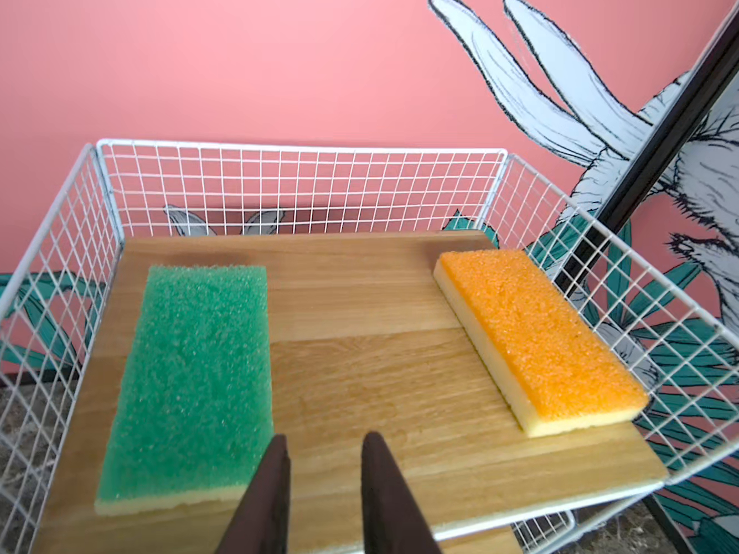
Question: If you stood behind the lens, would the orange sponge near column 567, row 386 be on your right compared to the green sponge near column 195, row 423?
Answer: yes

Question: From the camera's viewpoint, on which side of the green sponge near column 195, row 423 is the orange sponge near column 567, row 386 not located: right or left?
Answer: left

